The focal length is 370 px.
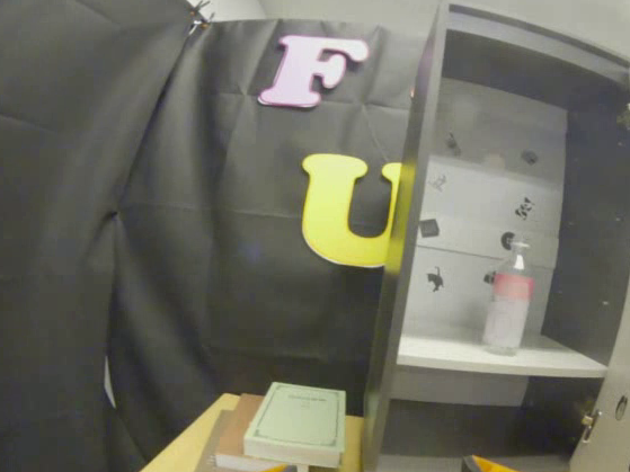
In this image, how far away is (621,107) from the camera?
0.472 metres

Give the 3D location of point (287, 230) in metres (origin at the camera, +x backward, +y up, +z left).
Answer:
(-0.974, 0.018, 0.074)

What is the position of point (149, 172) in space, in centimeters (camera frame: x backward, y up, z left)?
(-100.7, 23.1, 50.8)

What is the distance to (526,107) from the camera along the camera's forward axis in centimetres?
74.4

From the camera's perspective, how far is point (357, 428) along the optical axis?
2.661ft

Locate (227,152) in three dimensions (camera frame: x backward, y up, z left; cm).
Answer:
(-103.2, 28.5, 26.7)

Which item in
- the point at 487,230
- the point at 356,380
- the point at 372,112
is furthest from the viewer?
the point at 372,112

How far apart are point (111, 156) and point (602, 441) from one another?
4.422 ft

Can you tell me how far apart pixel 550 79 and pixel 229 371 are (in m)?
1.177

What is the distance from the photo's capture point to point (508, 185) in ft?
2.442

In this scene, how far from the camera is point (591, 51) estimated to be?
462 millimetres

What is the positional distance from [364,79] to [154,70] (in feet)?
2.312

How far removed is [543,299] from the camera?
70.3cm

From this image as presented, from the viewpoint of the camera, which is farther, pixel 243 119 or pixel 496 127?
pixel 243 119

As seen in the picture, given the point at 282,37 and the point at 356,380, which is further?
the point at 282,37

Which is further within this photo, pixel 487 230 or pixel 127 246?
pixel 127 246

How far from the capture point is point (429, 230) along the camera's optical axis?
2.486ft

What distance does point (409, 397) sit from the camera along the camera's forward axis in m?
0.715

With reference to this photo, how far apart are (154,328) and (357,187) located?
2.408 ft

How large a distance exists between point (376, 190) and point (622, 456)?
894mm

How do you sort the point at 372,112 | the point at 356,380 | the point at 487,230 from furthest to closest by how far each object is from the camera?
the point at 372,112
the point at 356,380
the point at 487,230

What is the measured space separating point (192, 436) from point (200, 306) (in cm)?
41.3

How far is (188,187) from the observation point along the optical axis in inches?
39.43
